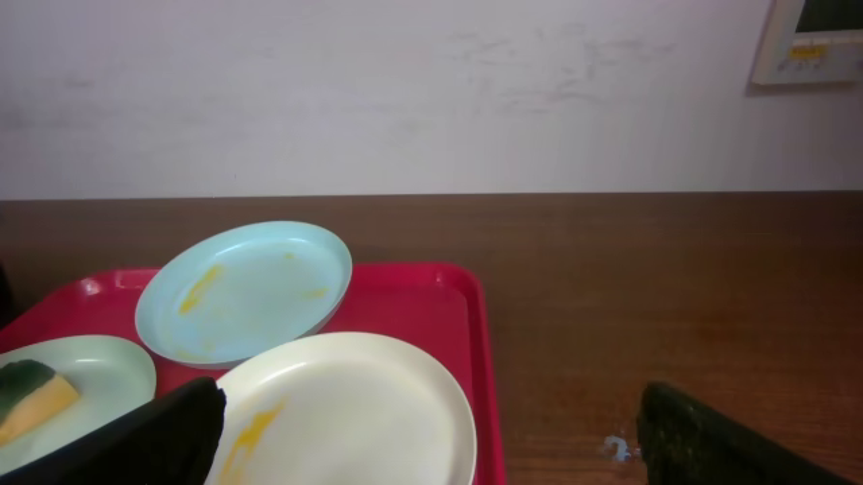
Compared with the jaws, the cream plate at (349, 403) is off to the left.
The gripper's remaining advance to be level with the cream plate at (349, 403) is 15cm.
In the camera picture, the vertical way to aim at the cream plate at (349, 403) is down.
